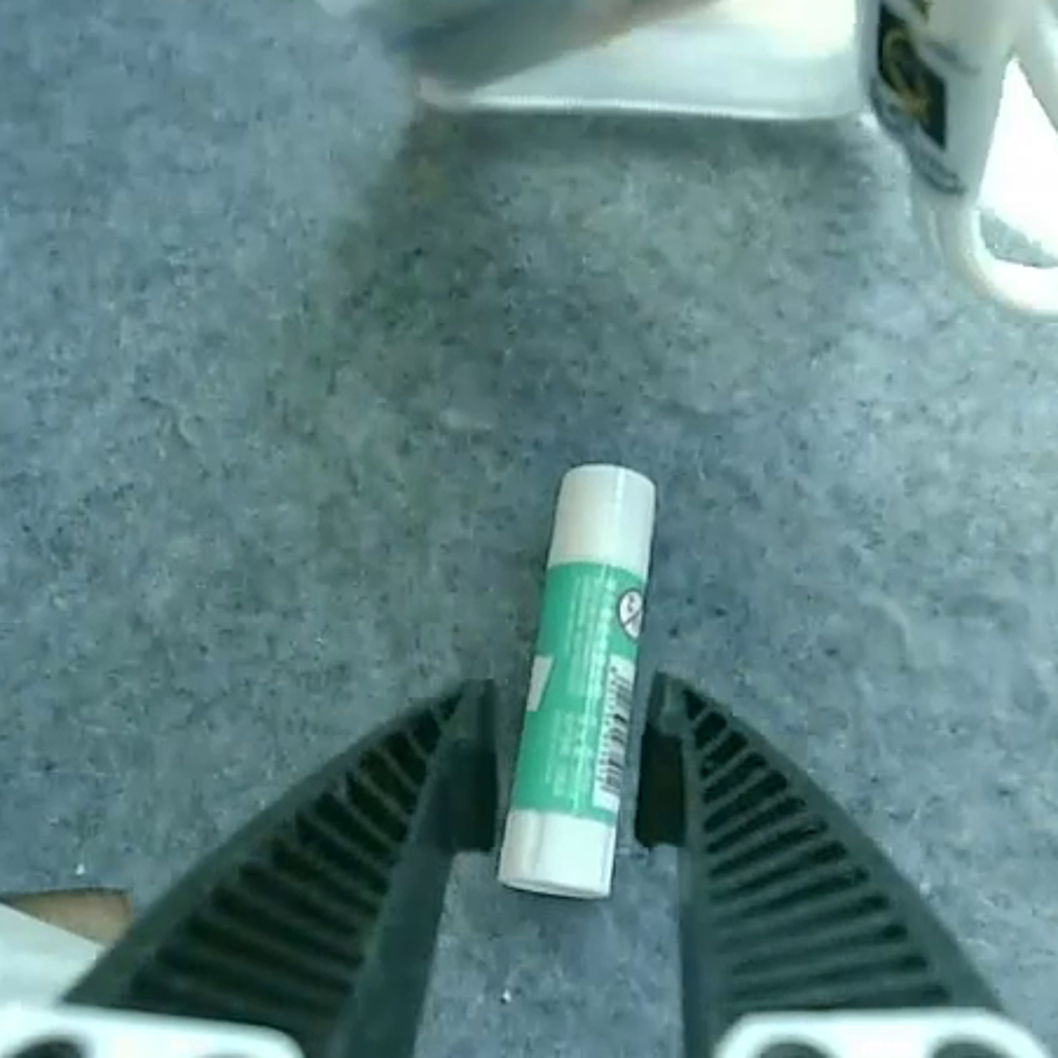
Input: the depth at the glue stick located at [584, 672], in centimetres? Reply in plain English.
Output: Measured from the camera, the glue stick located at [584, 672] is 19 cm away.
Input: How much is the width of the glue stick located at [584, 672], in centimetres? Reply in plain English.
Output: The glue stick located at [584, 672] is roughly 2 cm across.
